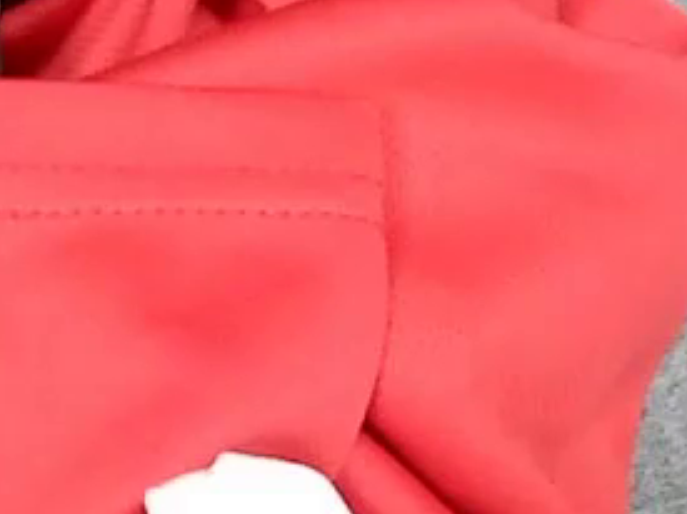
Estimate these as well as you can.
### How far into the scene is the spot at (488, 101), counting from the camera?
About 16 cm.

### Quick check: how far is the spot at (171, 475) from the spot at (316, 31)?
About 6 cm.

### Which is at a greater distance from the camera, the spot at (575, 385) or the spot at (248, 392)?
The spot at (575, 385).

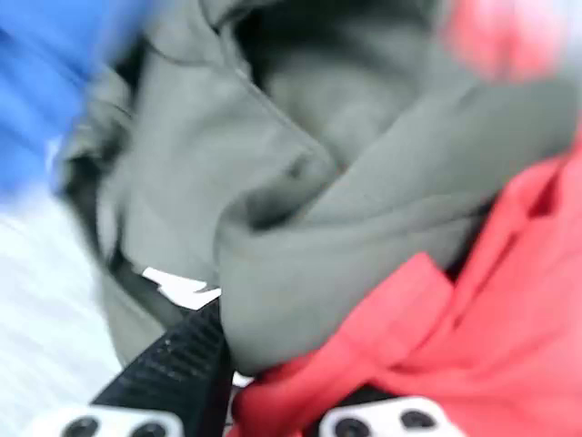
### How far into the scene is the spot at (27, 224), counting from the camera?
About 16 cm.

### Quick check: how far is the spot at (27, 230) from the spot at (66, 389)?
About 7 cm.

### Which is at a greater distance from the camera, the spot at (15, 239) or the spot at (404, 415)?
The spot at (15, 239).

